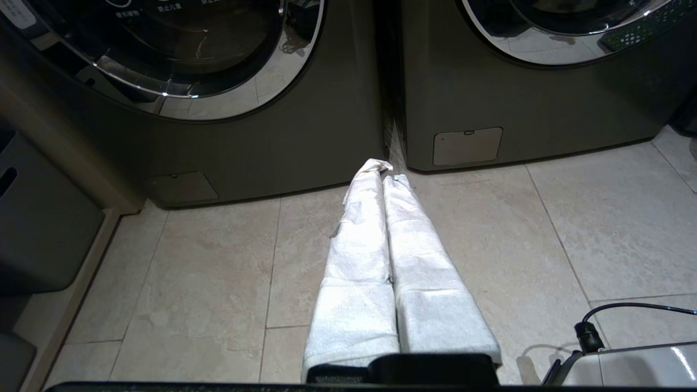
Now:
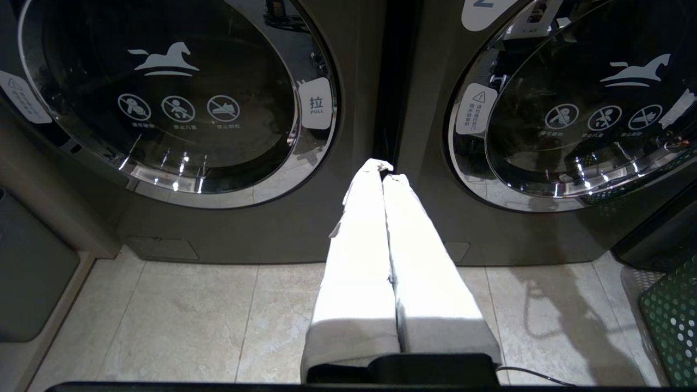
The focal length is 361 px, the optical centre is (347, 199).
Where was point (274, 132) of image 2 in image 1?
[262, 0]
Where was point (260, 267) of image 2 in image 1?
[282, 199]
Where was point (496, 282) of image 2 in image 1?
[540, 176]
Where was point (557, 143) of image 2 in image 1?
out of view
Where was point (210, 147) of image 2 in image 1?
[199, 31]
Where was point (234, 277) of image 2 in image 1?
[257, 212]
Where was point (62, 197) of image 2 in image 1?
[71, 133]
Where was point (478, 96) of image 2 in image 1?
out of view
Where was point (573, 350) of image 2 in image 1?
[644, 228]
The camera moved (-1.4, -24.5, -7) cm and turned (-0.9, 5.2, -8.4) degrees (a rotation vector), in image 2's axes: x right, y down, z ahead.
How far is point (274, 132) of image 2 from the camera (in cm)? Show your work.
In image 1: (262, 0)
Lens distortion: small
Without the rotation = (262, 0) rotated by (0.9, -5.2, 8.4) degrees = (257, -25)
Parallax in y = -25 − 132 = -157 px
Pixels from centre = -25 − 199 = -224 px
Depth = (focal length × move down − pixels from centre × move ahead) / parallax = (361 × (-24.5) − (-224) × (-7)) / (-157) = (-8844.5 − 1568) / (-157) = -10412.5 / (-157) = 66.3 cm
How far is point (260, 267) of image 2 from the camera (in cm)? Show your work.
In image 1: (282, 199)
Lens distortion: small
Without the rotation = (282, 199) rotated by (0.9, -5.2, 8.4) degrees = (249, 181)
Parallax in y = 181 − 267 = -86 px
Pixels from centre = 181 − 199 = -18 px
Depth = (focal length × move down − pixels from centre × move ahead) / parallax = (361 × (-24.5) − (-18) × (-7)) / (-86) = (-8844.5 − 126) / (-86) = -8970.5 / (-86) = 104.3 cm
